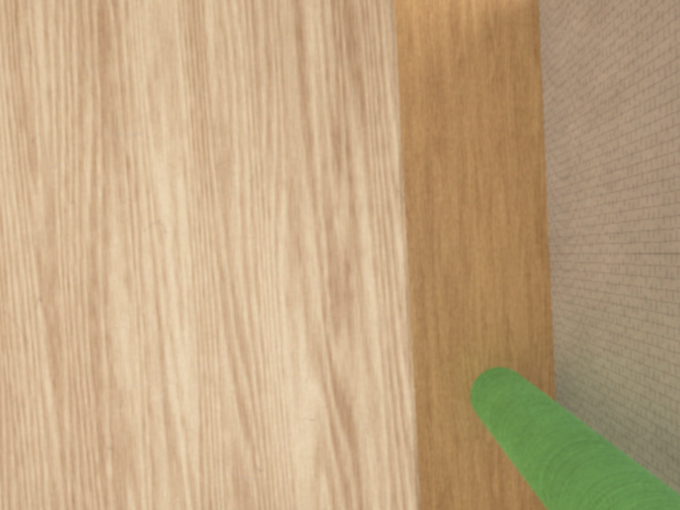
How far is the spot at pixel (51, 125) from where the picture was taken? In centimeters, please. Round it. 29 centimeters
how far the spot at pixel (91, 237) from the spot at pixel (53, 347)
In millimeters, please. 49 millimeters
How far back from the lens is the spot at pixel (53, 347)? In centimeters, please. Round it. 29 centimeters
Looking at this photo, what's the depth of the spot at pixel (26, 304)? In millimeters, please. 286 millimeters
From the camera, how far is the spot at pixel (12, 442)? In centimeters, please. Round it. 29 centimeters
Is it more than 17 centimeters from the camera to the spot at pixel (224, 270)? yes
